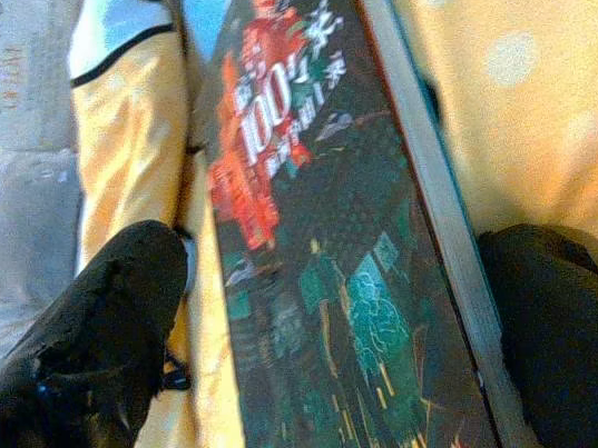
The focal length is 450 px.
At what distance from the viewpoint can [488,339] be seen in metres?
0.08

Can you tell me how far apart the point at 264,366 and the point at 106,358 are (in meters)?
0.11

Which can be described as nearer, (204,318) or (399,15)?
(399,15)

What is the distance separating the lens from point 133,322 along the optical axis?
72mm

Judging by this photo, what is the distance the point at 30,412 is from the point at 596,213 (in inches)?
3.98

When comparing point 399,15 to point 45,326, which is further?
point 399,15

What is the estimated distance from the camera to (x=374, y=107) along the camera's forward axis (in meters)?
0.10

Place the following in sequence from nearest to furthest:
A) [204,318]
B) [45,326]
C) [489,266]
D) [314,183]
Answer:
1. [45,326]
2. [489,266]
3. [314,183]
4. [204,318]

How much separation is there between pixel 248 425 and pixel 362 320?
0.330 ft

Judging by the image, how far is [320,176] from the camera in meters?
0.12

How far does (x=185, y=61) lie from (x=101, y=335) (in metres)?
0.29

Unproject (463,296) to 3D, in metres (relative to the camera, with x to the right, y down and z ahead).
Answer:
(0.031, 0.014, 0.085)

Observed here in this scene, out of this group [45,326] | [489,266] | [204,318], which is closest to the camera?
[45,326]

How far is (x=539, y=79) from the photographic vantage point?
0.291ft

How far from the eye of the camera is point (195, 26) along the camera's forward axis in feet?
0.99

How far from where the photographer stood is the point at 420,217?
0.09 m

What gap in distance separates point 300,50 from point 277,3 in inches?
0.94

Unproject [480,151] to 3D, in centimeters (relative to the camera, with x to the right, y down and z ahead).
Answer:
(4.2, -1.7, 10.2)

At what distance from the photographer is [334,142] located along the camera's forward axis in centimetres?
11.6

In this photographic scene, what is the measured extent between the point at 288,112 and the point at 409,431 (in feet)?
0.31

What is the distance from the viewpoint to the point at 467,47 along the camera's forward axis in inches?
3.99

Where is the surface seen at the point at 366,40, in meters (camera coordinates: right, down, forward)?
(0.015, -0.042, 0.101)

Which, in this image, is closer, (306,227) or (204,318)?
(306,227)
